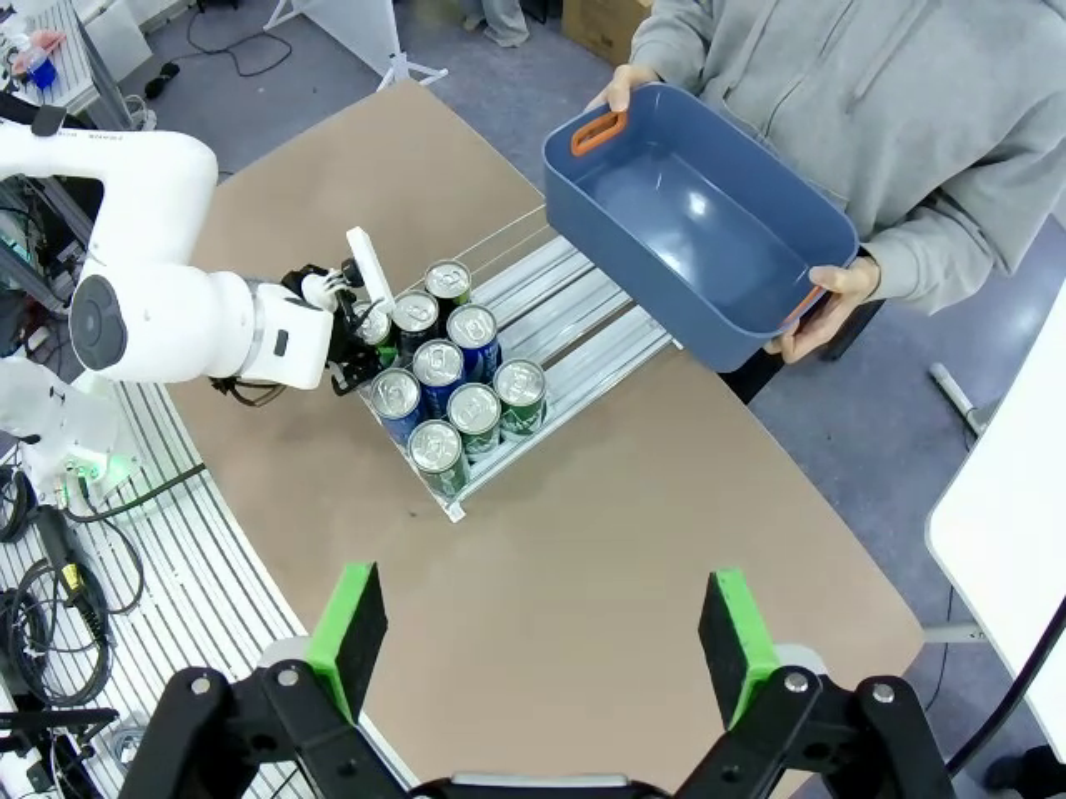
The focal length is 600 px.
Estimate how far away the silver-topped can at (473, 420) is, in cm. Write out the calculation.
True size ≈ 4.5 cm
Edges: (459, 428), (500, 407)
Apparent size = sqrt((500 - 459)^2 + (428 - 407)^2) = 46 px
Distance = focal length * true size / apparent size = 600 * 4.5 / 46 = 58.7 cm
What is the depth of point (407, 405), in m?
0.577
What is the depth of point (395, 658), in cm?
63.2
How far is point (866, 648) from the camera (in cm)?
64.5
